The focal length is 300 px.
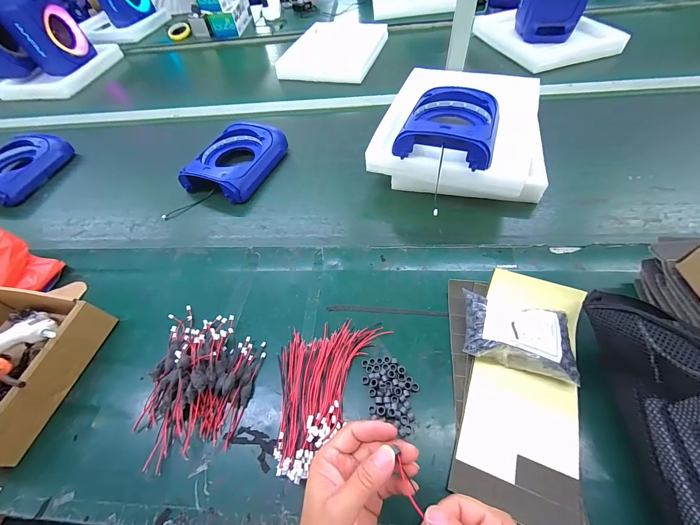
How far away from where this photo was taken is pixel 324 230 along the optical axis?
1.901ft

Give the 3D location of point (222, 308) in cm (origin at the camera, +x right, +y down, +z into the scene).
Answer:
(-20.5, 7.5, 48.0)

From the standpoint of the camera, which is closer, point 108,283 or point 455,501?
point 455,501

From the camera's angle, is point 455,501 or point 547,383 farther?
point 547,383

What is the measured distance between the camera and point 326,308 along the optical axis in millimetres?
472

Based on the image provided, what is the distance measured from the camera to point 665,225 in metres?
0.51

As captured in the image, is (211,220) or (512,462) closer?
(512,462)

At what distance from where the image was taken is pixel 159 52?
3.893 ft

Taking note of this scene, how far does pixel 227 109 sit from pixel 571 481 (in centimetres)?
103.7

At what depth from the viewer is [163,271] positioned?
53.6cm

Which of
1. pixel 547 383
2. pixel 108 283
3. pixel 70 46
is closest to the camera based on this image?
pixel 547 383

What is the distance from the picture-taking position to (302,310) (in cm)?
47.4

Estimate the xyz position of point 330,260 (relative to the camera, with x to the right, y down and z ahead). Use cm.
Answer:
(-3.5, -0.4, 52.8)

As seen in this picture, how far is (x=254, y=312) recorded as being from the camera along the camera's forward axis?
47.7 cm

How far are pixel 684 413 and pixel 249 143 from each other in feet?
2.71

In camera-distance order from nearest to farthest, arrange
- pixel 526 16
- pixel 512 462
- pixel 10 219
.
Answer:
pixel 512 462 < pixel 10 219 < pixel 526 16

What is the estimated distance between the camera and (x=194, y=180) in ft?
2.10

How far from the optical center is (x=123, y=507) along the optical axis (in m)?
0.34

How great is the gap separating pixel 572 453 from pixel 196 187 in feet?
2.50

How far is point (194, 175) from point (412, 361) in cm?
56.6

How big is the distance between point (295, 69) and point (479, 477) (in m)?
1.06

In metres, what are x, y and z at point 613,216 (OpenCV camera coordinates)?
(0.474, -0.084, 0.535)

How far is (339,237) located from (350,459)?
14.74 inches
